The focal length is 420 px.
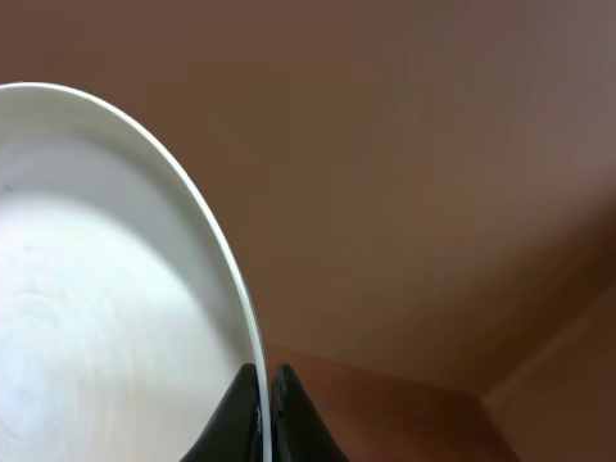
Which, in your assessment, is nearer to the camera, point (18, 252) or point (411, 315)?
point (18, 252)

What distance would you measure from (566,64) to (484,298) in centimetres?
42.1

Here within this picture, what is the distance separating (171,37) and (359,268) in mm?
436

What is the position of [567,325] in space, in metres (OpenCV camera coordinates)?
(0.541, 0.198, 0.925)

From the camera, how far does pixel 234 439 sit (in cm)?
6.0

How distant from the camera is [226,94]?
0.470m

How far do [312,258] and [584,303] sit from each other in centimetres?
62.6

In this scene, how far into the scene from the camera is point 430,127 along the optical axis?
0.566 m

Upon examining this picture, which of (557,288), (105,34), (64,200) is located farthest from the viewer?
(557,288)

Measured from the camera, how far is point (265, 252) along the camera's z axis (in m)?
0.614

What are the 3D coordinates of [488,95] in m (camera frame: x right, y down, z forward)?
(0.231, -0.175, 0.561)

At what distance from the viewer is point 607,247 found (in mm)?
824

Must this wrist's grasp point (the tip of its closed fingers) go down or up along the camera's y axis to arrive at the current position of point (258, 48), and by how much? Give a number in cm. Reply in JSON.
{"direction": "up", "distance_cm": 23.4}

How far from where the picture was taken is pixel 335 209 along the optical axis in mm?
604

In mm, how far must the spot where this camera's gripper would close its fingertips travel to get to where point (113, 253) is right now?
58

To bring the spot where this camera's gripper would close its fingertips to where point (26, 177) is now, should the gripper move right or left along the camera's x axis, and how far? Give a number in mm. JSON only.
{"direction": "left", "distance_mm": 74}

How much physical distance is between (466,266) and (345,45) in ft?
1.477

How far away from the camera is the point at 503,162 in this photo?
2.088ft

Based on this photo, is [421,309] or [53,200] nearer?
[53,200]

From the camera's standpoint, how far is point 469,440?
86.9 centimetres

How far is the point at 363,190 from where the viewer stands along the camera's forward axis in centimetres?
59.7

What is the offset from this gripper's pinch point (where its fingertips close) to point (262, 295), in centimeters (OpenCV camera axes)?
(-6.4, 6.9, 57.0)

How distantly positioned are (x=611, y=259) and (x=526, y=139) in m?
0.399

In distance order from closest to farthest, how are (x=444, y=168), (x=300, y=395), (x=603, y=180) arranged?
(x=300, y=395)
(x=444, y=168)
(x=603, y=180)

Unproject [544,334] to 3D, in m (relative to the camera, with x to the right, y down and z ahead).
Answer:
(0.501, 0.220, 0.938)

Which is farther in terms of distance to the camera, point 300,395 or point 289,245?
point 289,245

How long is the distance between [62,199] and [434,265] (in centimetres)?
67.7
